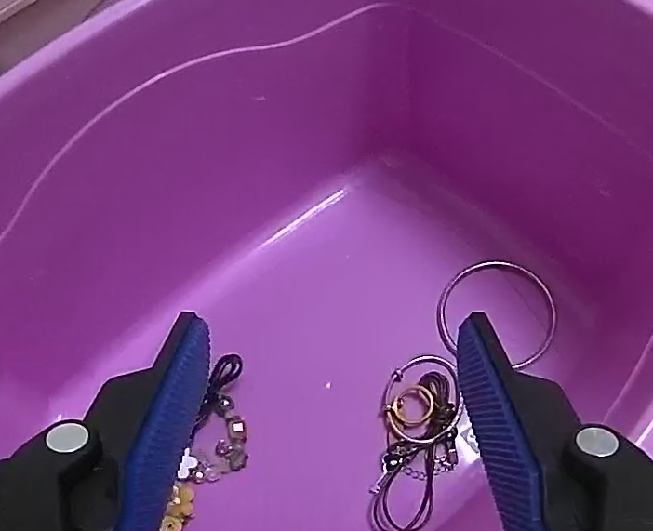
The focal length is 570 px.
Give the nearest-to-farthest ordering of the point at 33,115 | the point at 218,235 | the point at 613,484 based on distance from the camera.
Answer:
the point at 613,484, the point at 33,115, the point at 218,235

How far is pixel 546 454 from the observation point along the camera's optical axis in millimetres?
78

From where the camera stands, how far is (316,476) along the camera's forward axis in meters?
0.292

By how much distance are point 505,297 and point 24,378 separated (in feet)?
0.935

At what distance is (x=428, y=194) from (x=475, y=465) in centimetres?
17.6

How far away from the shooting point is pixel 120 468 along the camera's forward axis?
0.248 ft

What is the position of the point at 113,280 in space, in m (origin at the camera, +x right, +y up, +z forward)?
(-0.117, -0.010, 0.300)

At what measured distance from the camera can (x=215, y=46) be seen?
251mm

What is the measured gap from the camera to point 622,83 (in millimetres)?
218

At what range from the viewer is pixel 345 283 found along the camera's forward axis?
1.135ft

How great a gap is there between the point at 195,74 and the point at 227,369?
163 mm

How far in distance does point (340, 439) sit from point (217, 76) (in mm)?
199

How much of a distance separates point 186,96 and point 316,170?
120 millimetres

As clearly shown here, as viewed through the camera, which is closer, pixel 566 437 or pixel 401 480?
pixel 566 437

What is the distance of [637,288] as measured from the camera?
0.265 metres

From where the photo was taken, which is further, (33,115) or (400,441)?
(400,441)

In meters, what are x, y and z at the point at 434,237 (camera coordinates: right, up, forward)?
(0.068, 0.017, 0.355)

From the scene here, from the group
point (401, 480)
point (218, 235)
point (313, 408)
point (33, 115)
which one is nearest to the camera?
point (33, 115)

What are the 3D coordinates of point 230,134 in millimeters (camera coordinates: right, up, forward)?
(-51, 69, 294)

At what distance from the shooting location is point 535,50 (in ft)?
0.810

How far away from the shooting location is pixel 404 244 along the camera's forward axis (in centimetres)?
35.5

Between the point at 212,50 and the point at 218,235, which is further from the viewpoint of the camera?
the point at 218,235

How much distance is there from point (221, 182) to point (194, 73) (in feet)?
0.237
